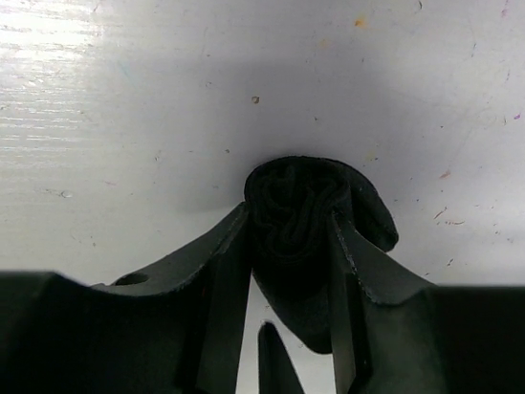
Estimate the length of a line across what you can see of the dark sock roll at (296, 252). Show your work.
Real size ≈ 6.3 cm
Edges: (268, 299), (348, 167)
Size in pixels = sqrt((348 - 268)^2 + (299 - 167)^2) = 154 px
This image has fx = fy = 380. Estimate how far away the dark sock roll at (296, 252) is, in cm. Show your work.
Distance = focal length * real size / size in pixels = 380 * 6.3 / 154 = 15.5 cm
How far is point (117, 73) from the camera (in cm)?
11.4
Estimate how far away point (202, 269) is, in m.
0.085
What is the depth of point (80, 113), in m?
0.118
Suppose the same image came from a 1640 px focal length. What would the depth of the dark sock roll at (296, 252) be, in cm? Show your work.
Distance = focal length * real size / size in pixels = 1640 * 6.3 / 154 = 67.1 cm
